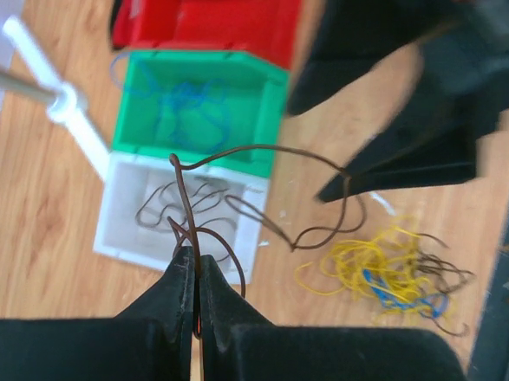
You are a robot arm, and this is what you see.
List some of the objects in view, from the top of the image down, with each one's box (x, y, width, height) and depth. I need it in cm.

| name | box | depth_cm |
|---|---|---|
| red box | [113, 0, 187, 69] | 45.5 |
| green box | [113, 50, 175, 128] | 48.7 |
| blue string | [109, 53, 122, 100] | 48.8 |
| white box | [94, 152, 175, 132] | 47.2 |
| blue string | [363, 270, 86, 49] | 37.8 |

